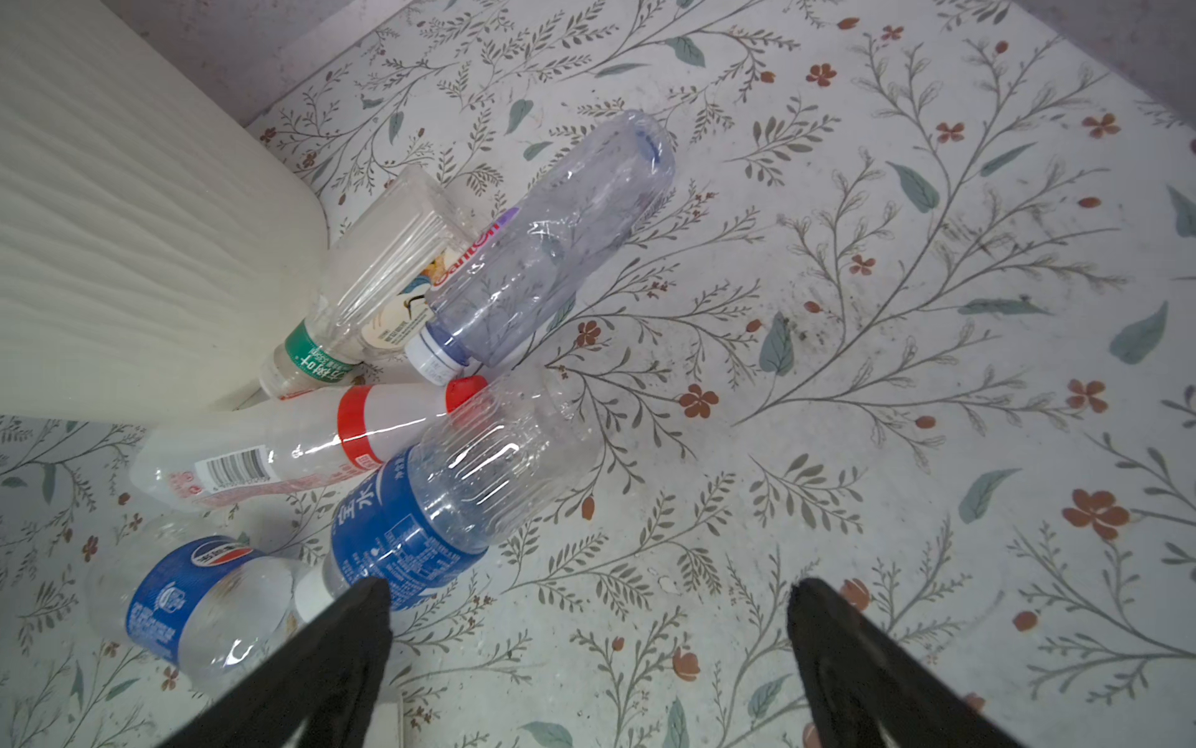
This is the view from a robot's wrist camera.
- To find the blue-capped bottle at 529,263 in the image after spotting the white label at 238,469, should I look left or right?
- Right.
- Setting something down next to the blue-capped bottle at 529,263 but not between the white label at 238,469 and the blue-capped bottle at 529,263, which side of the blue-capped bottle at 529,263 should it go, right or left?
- Right.
